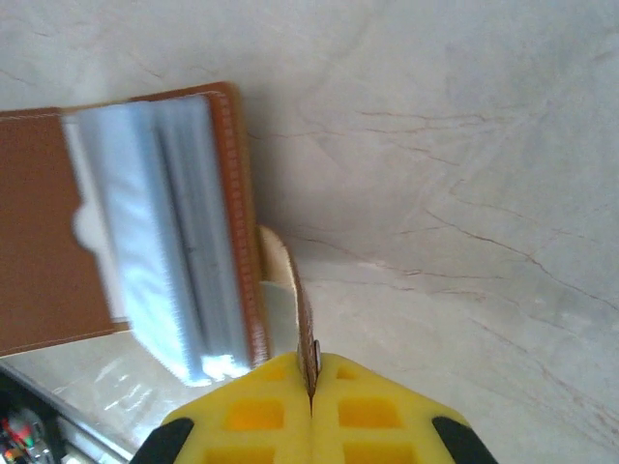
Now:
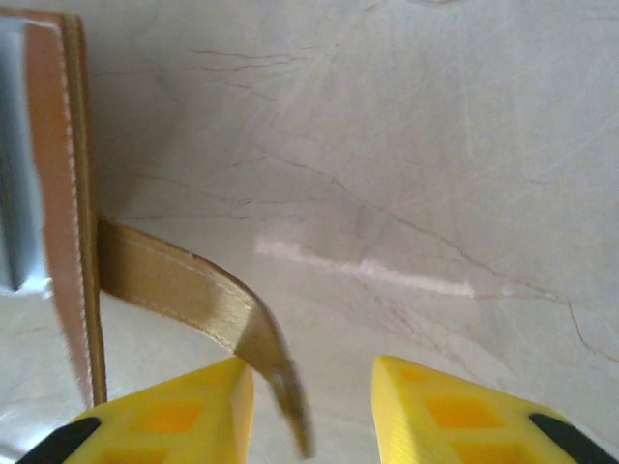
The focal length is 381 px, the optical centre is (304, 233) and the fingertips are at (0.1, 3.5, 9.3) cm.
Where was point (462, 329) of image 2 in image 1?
out of view
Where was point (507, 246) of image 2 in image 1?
out of view
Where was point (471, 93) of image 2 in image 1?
out of view
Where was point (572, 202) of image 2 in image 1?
out of view
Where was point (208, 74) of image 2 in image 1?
[379, 137]
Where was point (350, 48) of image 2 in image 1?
[568, 106]
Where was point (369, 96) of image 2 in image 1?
[591, 162]
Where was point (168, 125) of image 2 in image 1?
[329, 187]
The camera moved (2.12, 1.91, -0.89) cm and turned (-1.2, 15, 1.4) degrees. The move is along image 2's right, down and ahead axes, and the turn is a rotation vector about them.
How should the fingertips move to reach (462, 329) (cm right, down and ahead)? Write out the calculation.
Same point in image 1: out of view, so can't triangulate
Depth by eye ≈ 12.1 cm
Right of the camera = (x − centre x) × depth ÷ focal length = (462 − 304) × 12.1 ÷ 381 = 5.0 cm
Down from the camera = (y − centre y) × depth ÷ focal length = (329 − 233) × 12.1 ÷ 381 = 3.0 cm
Offset = (right, down, depth) − fingertips = (5.0, 3.0, 12.1) − (0.1, 3.5, 9.3) = (4.9, -0.5, 2.8) cm
Would closing now pinch that exact spot? no
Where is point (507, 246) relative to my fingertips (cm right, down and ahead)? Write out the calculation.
Same point in image 1: out of view, so can't triangulate
Depth by eye ≈ 10.9 cm
Right of the camera = (x − centre x) × depth ÷ focal length = (507 − 304) × 10.9 ÷ 381 = 5.8 cm
Down from the camera = (y − centre y) × depth ÷ focal length = (246 − 233) × 10.9 ÷ 381 = 0.4 cm
Offset = (right, down, depth) − fingertips = (5.8, 0.4, 10.9) − (0.1, 3.5, 9.3) = (5.7, -3.1, 1.6) cm
Would closing now pinch that exact spot? no
